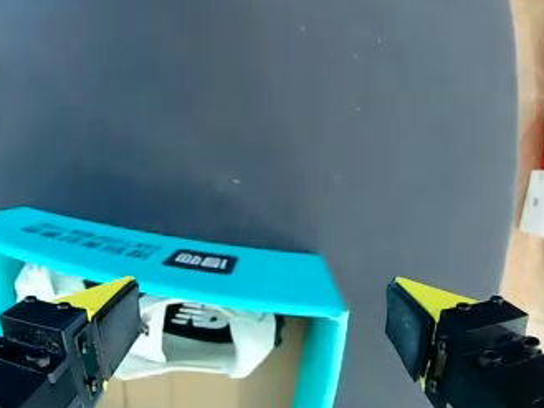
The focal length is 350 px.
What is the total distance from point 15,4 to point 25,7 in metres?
0.026

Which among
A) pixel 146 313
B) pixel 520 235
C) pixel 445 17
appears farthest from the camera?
pixel 520 235

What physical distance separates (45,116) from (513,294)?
5.106 ft

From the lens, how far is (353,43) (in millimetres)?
333

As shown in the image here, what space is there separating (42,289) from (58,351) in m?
0.297

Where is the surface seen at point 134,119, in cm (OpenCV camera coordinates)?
(-14.7, -8.7, 34.6)

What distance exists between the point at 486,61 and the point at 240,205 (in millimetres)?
330

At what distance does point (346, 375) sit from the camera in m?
0.374

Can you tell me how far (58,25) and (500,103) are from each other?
1.800 feet

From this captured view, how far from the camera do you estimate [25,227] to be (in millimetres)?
284

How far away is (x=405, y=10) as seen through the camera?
327mm

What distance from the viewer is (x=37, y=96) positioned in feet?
1.132

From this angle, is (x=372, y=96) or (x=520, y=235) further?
(x=520, y=235)

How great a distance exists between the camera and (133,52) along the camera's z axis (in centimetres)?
33.8

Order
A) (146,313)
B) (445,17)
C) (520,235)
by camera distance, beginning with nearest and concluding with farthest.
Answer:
(146,313), (445,17), (520,235)

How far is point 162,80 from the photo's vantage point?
1.118 feet

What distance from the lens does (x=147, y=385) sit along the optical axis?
1.230 feet

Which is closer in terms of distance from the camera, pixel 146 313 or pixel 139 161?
pixel 146 313

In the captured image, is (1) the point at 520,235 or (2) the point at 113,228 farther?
(1) the point at 520,235

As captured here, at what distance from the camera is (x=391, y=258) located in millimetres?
358

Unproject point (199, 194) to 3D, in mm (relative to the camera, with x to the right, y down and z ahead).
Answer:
(-74, -9, 353)

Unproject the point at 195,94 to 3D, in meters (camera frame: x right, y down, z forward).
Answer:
(-0.079, -0.111, 0.342)

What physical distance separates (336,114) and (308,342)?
23.5cm
